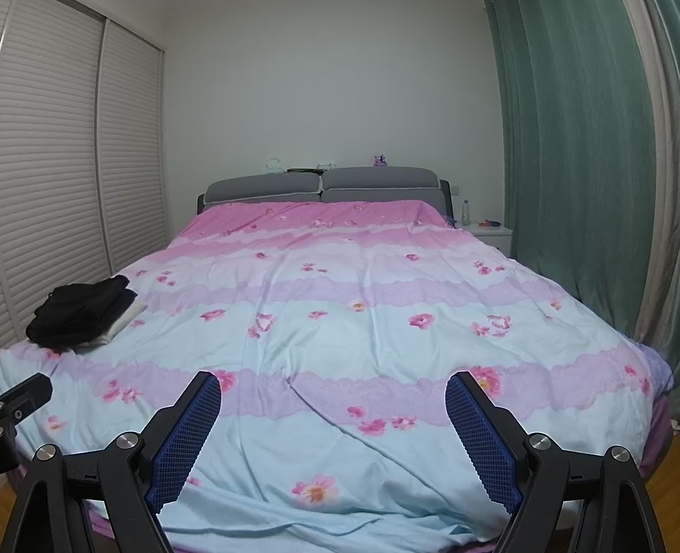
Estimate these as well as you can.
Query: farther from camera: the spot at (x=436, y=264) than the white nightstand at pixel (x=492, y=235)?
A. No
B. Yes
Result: A
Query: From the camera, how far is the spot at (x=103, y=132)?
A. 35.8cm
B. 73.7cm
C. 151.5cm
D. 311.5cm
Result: C
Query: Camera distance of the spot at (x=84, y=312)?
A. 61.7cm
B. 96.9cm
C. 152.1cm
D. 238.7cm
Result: A
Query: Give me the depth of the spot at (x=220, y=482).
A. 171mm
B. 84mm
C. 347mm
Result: C
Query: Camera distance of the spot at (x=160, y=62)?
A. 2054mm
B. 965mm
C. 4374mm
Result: A
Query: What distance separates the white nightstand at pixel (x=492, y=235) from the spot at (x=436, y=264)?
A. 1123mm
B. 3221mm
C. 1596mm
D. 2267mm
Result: C
